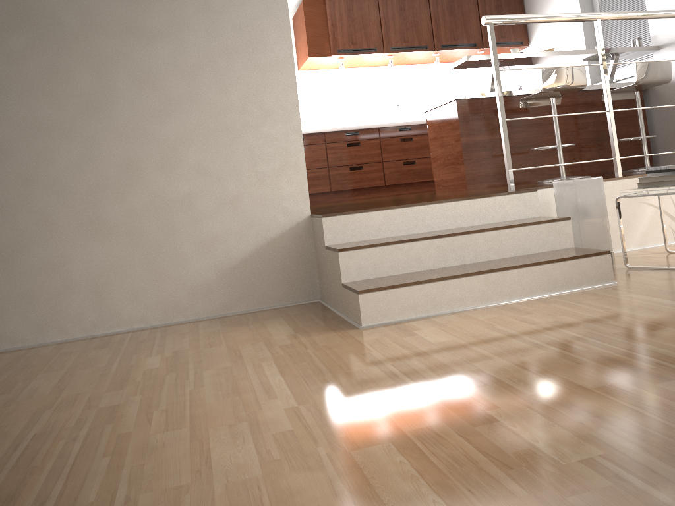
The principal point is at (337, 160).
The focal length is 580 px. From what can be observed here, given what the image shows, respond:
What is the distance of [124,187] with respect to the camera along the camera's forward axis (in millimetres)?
2831

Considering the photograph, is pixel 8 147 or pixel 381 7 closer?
pixel 8 147

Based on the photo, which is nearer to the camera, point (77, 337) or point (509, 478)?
point (509, 478)

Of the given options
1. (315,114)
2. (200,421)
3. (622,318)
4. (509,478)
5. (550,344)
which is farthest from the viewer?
(315,114)

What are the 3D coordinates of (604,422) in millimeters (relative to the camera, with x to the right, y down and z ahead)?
(566, 557, 1226)

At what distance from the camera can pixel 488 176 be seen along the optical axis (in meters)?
4.75

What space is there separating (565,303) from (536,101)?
8.66ft

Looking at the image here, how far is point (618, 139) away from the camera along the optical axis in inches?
201

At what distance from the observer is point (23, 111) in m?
2.75

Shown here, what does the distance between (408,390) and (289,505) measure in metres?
0.59

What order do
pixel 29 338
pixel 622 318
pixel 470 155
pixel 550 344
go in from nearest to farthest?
pixel 550 344 → pixel 622 318 → pixel 29 338 → pixel 470 155

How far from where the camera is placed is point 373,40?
6409 millimetres

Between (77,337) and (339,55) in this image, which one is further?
(339,55)

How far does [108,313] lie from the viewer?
276cm

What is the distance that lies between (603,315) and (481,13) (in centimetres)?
527

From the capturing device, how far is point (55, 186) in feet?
9.03

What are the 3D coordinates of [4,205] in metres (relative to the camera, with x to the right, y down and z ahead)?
(-1.55, 0.21, 2.69)

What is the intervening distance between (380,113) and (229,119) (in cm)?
420

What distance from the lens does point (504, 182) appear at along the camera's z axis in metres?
4.78

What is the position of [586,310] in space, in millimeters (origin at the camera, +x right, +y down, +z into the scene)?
(945, 568, 2187)

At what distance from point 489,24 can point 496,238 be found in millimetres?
1371

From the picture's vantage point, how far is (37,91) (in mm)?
2769

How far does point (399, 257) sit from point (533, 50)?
501 cm
